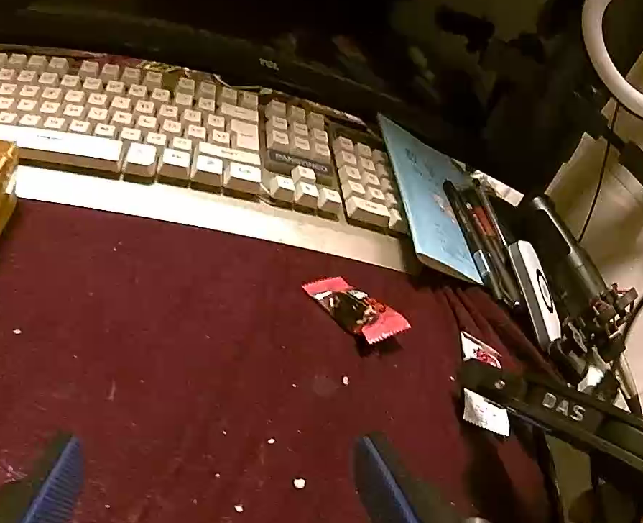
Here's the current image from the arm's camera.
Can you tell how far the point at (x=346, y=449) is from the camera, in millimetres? 203 millimetres
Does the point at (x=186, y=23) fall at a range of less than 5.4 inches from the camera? No
